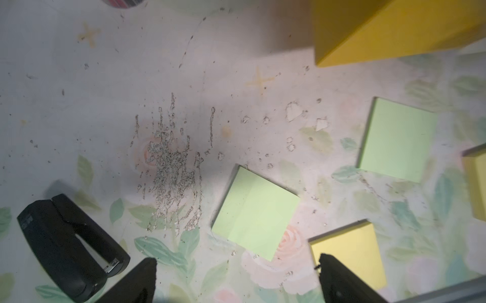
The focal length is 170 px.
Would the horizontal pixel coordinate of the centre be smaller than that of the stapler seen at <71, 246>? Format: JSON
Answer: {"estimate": "no"}
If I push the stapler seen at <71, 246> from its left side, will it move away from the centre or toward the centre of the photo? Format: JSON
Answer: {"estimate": "toward the centre"}
